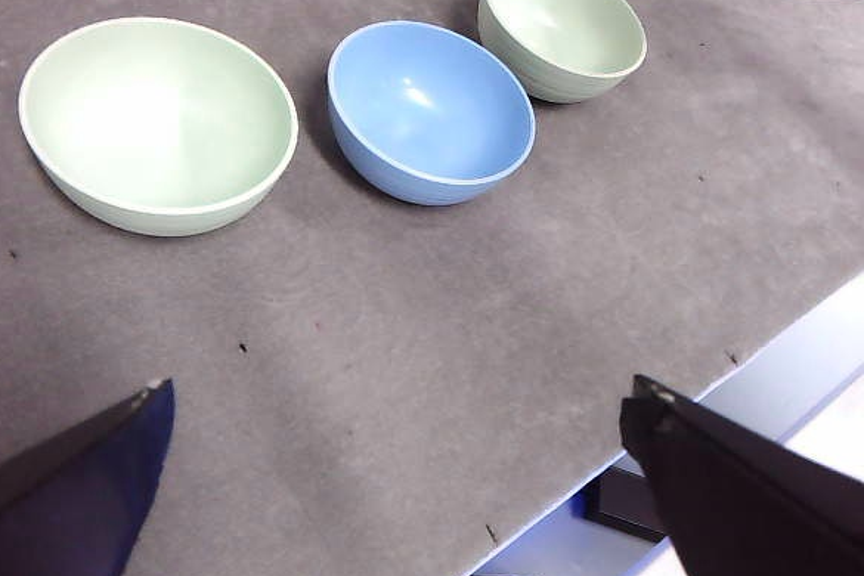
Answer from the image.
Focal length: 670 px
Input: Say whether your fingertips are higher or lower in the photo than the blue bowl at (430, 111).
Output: The fingertips are lower in the photo.
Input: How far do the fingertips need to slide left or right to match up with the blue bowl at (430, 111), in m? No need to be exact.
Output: My estimate is 0.02 m right.
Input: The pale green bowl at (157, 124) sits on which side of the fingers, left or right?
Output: Left, that's it.
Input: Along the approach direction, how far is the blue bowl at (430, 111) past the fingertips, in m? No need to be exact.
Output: 0.37 m forward.
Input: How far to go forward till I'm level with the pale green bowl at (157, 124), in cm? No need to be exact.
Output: That'd be 29 cm.
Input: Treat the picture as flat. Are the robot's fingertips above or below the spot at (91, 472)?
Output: In the picture, the robot's fingertips are above the spot at (91, 472).
